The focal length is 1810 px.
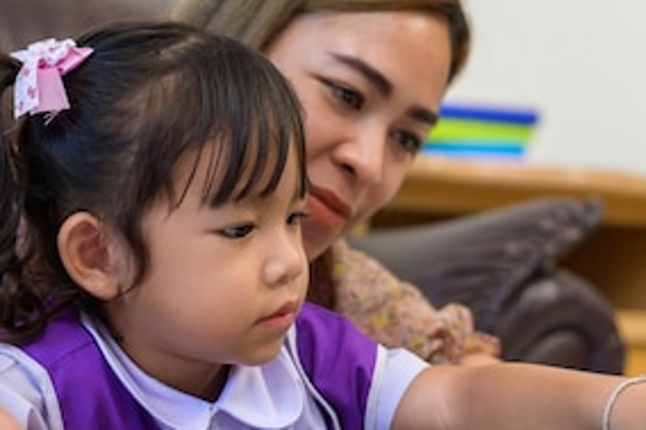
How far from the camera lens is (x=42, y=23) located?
246 centimetres

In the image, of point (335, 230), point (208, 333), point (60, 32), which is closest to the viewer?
point (208, 333)

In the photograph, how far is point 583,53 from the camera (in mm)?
3809

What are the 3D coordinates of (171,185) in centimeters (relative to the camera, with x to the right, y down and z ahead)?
(-10, -2, 116)

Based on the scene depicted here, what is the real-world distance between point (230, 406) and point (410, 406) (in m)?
0.17

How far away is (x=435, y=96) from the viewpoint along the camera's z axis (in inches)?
61.2

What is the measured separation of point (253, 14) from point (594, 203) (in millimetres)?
775

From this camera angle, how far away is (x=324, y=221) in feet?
4.90

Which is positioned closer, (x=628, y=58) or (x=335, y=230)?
(x=335, y=230)

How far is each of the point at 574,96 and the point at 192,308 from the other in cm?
273

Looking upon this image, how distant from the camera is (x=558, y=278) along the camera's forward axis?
208 centimetres

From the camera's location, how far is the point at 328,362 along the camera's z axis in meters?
1.31

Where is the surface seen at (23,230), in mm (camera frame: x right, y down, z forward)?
(-202, 11, 1221)

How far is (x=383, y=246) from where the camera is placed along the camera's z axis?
217 centimetres

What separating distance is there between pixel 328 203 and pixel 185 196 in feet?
1.15

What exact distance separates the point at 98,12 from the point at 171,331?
2.95ft

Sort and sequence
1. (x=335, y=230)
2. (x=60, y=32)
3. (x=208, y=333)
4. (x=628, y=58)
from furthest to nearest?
1. (x=628, y=58)
2. (x=60, y=32)
3. (x=335, y=230)
4. (x=208, y=333)

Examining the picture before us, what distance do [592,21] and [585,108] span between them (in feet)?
0.60

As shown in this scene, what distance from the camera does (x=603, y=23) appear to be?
12.6 ft

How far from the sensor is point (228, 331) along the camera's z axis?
3.75 feet

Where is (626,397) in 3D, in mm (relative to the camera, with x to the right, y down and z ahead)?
(177, 106, 1057)

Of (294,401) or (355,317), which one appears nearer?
(294,401)

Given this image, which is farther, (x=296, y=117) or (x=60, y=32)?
(x=60, y=32)
